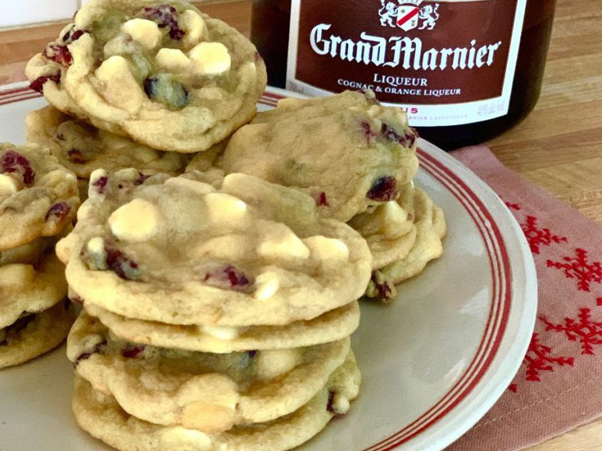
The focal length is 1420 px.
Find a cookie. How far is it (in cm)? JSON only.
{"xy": [209, 253], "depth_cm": 34.7}
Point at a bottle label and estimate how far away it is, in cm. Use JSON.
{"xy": [406, 44], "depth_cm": 48.7}
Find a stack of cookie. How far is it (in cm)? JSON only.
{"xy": [209, 316], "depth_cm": 33.1}
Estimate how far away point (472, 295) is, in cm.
40.9
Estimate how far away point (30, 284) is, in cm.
38.5
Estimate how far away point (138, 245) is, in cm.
35.0
